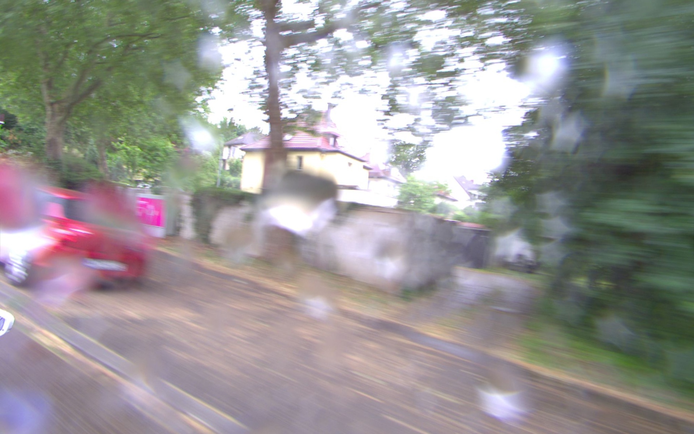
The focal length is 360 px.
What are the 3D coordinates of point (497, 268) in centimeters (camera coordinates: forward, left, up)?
(2220, -927, -250)

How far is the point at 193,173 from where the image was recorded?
30653 mm

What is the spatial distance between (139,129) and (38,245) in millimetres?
27490

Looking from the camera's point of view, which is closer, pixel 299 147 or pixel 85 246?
pixel 85 246

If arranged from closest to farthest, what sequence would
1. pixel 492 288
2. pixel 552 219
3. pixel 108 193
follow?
pixel 552 219, pixel 492 288, pixel 108 193

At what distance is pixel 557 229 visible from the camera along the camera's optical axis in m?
6.38

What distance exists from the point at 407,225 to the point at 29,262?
7.63m

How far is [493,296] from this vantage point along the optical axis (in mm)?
12246

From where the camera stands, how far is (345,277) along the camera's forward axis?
1002 centimetres

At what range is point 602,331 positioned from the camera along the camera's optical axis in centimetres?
765

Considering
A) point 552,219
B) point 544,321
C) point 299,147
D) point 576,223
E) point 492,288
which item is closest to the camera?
point 552,219

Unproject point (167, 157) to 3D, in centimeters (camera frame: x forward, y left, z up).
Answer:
(2722, 1379, 505)

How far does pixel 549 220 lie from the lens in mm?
6743

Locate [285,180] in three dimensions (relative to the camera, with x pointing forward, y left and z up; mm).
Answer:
(9620, 1707, 1193)

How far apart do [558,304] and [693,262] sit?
4.27 m

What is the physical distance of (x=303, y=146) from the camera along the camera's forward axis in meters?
36.3

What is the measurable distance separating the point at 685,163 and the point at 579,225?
2585 millimetres

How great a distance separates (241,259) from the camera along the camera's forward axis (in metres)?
11.0

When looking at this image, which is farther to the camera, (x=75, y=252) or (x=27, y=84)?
(x=27, y=84)

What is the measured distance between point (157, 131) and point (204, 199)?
2149 centimetres

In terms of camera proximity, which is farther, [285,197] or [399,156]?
[399,156]

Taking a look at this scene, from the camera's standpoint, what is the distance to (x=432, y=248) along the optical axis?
1164cm

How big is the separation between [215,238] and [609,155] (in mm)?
11929
